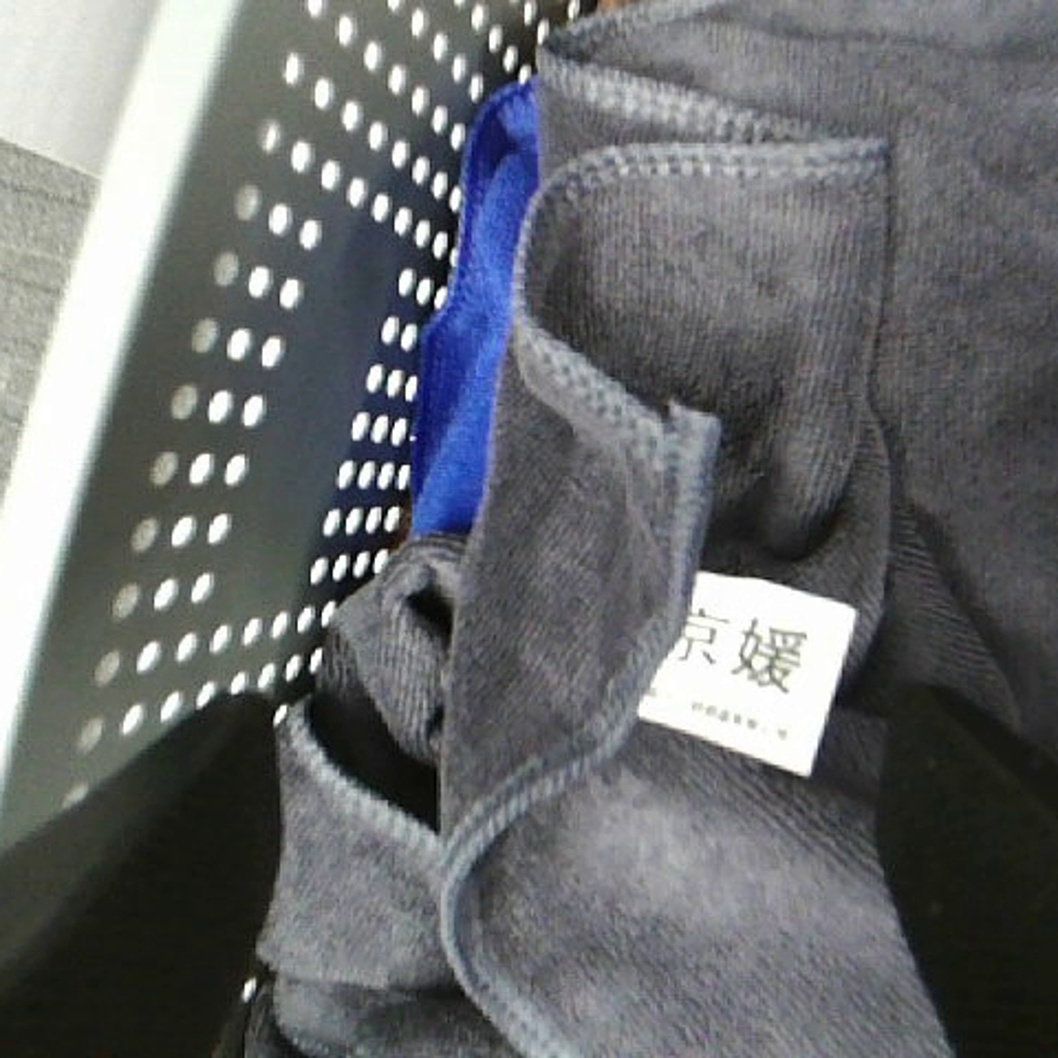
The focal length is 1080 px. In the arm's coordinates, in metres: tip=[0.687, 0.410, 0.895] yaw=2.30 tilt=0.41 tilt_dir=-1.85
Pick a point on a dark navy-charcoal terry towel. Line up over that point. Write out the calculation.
Dark navy-charcoal terry towel: at (757, 395)
Going straight down, the gripper lands at: (630, 691)
Error right in the picture ≈ 0.017 m
Error up in the picture ≈ 0.046 m
Picture right, in the arm's axes = (cos(yaw), sin(yaw)) = (cos(2.30), sin(2.30)) = (-0.666, 0.746)
Picture up, in the arm's axes = (-sin(yaw), cos(yaw)) = (-0.746, -0.666)
Move = error right · picture right + error up · picture up = 0.017 · (-0.666, 0.746) + 0.046 · (-0.746, -0.666) = (-0.046, -0.018) m
New position = tip + move = (0.687, 0.410) + (-0.046, -0.018) = (0.641, 0.392) m
Length of the move = √((-0.046)² + (-0.018)²) = 0.049 m
Lined up to begin with (within 0.02 m)? 0.049 ≥ 0.02, so no
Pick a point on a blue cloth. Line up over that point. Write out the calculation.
Blue cloth: at (463, 353)
Going straight down, the gripper lands at: (630, 691)
Error right in the picture ≈ -0.044 m
Error up in the picture ≈ 0.056 m
Picture right, in the arm's axes = (cos(yaw), sin(yaw)) = (cos(2.30), sin(2.30)) = (-0.666, 0.746)
Picture up, in the arm's axes = (-sin(yaw), cos(yaw)) = (-0.746, -0.666)
Move = error right · picture right + error up · picture up = -0.044 · (-0.666, 0.746) + 0.056 · (-0.746, -0.666) = (-0.012, -0.070) m
New position = tip + move = (0.687, 0.410) + (-0.012, -0.070) = (0.675, 0.340) m
Length of the move = √((-0.012)² + (-0.070)²) = 0.071 m
Lined up to begin with (within 0.02 m)? 0.071 ≥ 0.02, so no
